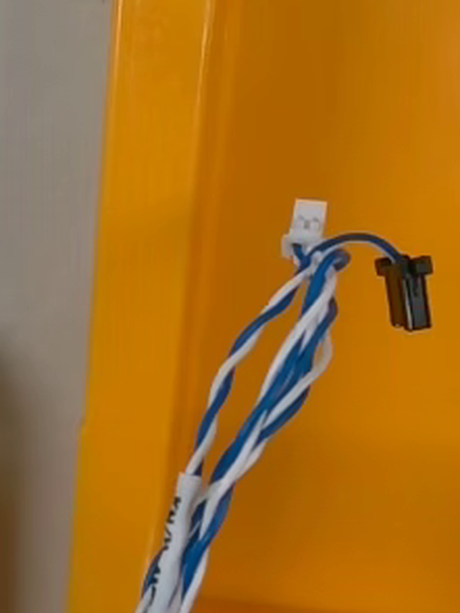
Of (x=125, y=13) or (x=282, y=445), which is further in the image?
(x=282, y=445)

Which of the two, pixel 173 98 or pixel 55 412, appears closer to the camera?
pixel 173 98

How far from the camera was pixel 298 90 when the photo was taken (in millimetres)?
198

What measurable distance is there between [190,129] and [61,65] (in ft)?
0.252

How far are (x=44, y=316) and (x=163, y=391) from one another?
77mm

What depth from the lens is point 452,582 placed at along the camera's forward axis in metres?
0.226

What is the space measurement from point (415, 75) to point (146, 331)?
3.84 inches

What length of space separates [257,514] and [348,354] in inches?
1.98

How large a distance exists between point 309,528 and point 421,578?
0.034 meters

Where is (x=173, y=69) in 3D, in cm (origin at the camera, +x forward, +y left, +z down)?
(13.2, 0.9, -3.7)

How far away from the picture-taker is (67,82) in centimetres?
19.7

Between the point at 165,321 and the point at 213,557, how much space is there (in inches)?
4.21

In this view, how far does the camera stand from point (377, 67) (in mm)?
197

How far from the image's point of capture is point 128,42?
13.1cm

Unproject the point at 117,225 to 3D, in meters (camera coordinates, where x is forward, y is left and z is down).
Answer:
(0.137, 0.019, -0.013)

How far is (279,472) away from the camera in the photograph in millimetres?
218

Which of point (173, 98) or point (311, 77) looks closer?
point (173, 98)

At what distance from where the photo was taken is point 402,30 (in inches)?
7.67

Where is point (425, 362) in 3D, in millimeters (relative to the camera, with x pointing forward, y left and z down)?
(212, -49, 15)

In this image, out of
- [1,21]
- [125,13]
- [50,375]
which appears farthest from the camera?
[50,375]

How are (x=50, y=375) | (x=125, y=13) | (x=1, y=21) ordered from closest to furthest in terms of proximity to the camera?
(x=125, y=13) → (x=1, y=21) → (x=50, y=375)

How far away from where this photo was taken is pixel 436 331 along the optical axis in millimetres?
210

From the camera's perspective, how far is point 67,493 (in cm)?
22.2
